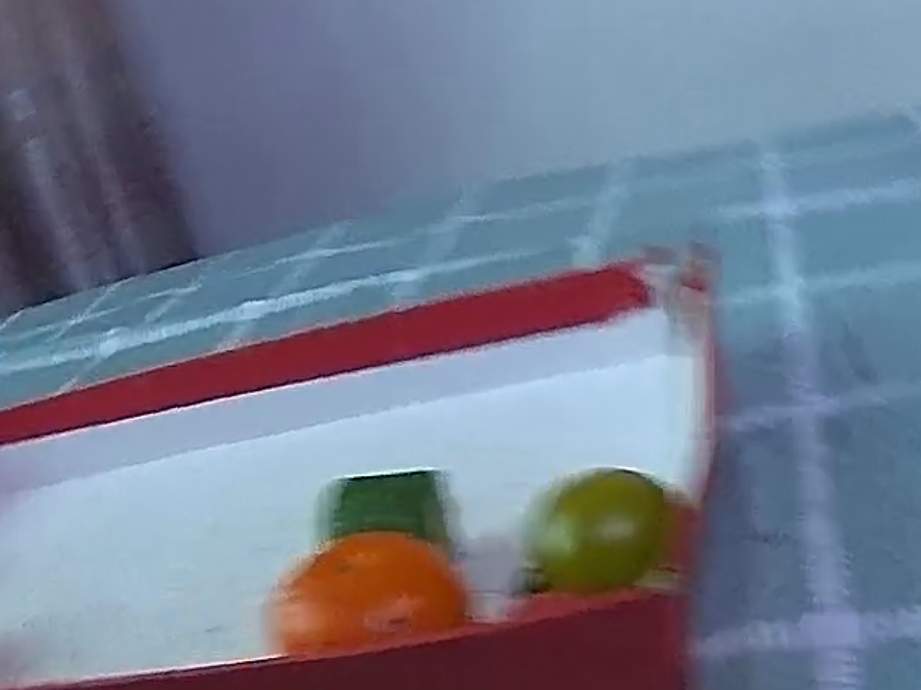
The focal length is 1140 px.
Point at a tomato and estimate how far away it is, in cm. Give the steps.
Position in the image: (369, 592)
Opposite edges: (268, 608), (456, 571)
Apparent size = √((456 - 268)² + (608 - 571)²) = 192 px
Actual size ≈ 4.2 cm
Distance from the camera = focal length · actual size / apparent size = 1140 · 4.2 / 192 = 24.9 cm
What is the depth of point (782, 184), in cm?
55.3
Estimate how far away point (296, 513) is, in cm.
34.4
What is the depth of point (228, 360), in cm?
40.2
